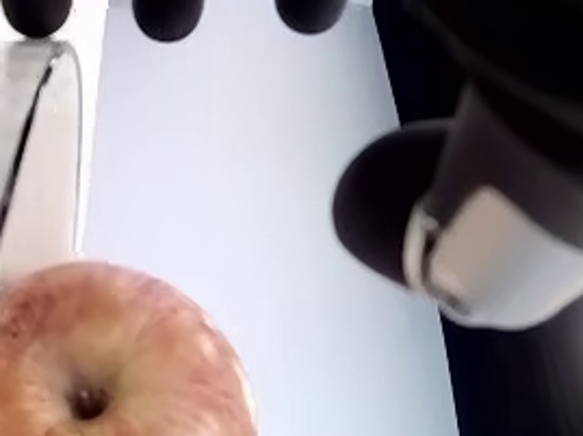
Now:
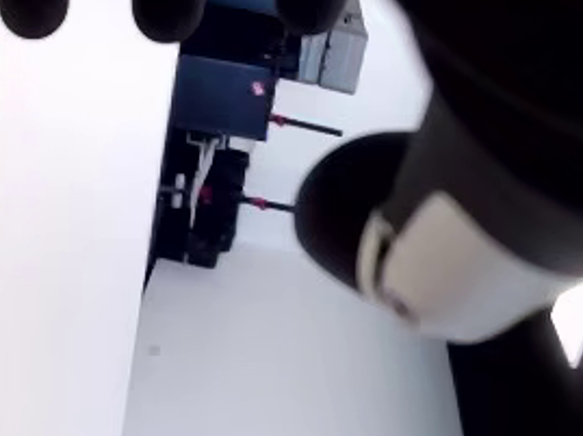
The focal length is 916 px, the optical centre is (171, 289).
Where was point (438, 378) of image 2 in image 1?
[379, 99]
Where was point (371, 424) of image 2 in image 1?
[314, 144]
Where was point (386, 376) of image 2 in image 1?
[327, 97]
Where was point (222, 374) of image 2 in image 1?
[162, 101]
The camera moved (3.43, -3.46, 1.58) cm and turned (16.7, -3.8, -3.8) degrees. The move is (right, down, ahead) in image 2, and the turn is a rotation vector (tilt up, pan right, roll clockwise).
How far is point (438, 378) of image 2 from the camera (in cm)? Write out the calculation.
In image 1: (379, 99)
Lens distortion: too large to triangulate
Depth ≈ 733.2 cm
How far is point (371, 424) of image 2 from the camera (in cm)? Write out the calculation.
In image 1: (314, 144)
Lens distortion: too large to triangulate
Depth ≈ 675.9 cm
